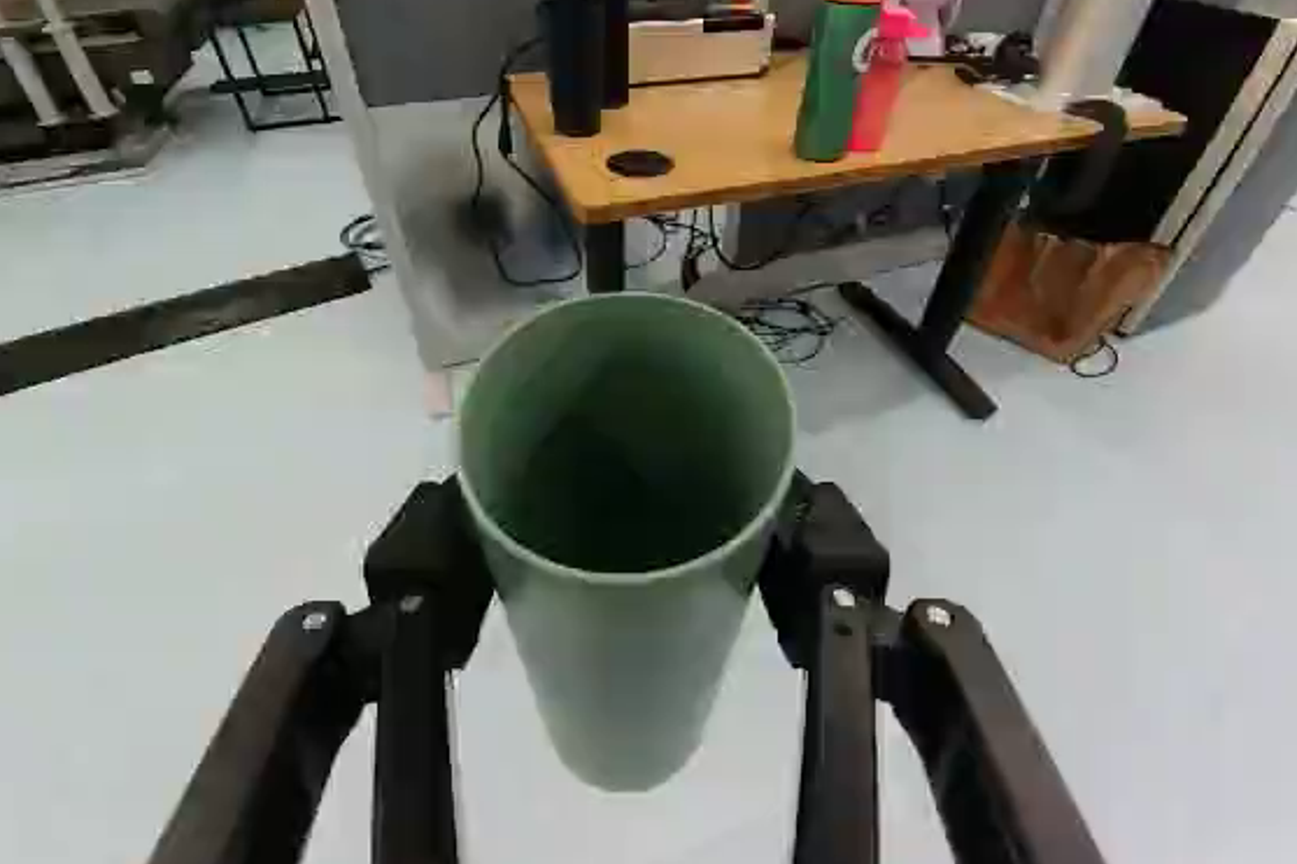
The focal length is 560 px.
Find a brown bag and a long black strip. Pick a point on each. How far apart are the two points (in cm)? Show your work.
Brown bag: pixel (1055, 289), depth ~ 145.0 cm
Long black strip: pixel (122, 338), depth ~ 157.8 cm
Gap in the image plane ~ 257.9 cm
Depth gap = 157.8 - 145.0 = 12.8 cm
Distance = sqrt(gap in the image plane**2 + depth gap**2) = sqrt(257.9**2 + 12.8**2) = 258.2 cm
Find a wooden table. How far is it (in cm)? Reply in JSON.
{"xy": [734, 133], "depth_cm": 84.8}
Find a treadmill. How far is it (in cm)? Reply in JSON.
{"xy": [5, 71], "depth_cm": 222.2}
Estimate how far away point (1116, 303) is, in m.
1.388
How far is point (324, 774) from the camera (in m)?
0.112
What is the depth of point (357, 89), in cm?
104.0
